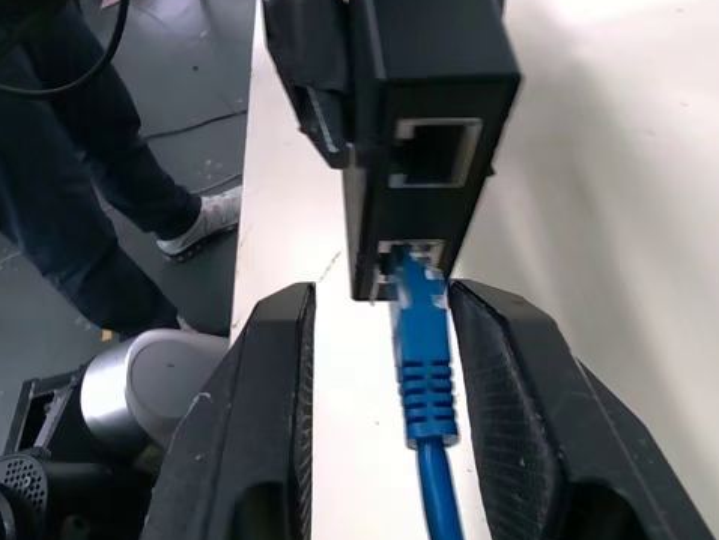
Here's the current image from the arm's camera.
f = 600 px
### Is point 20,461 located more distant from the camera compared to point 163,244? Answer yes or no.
no

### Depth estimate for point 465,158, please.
95 millimetres

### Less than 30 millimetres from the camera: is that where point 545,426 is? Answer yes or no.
no

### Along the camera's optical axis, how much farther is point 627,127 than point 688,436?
60 millimetres

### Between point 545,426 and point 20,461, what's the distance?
349 millimetres

